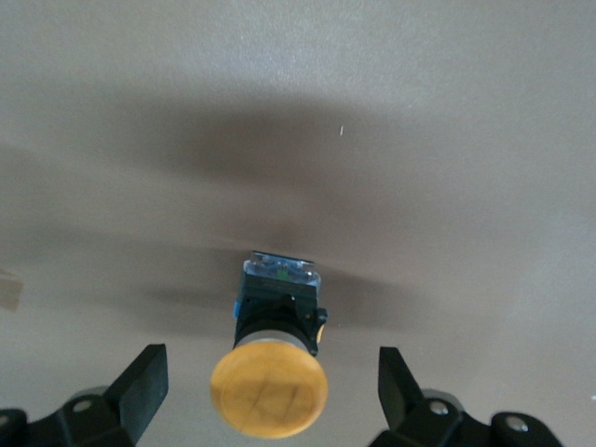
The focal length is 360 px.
Taking depth into account, point x=226, y=99 and point x=458, y=106 are 4.0 in apart.
The range from the camera to point x=209, y=429 is 8.7 in.
Point x=373, y=92 and point x=209, y=429 sit about 8.4 in from each other.
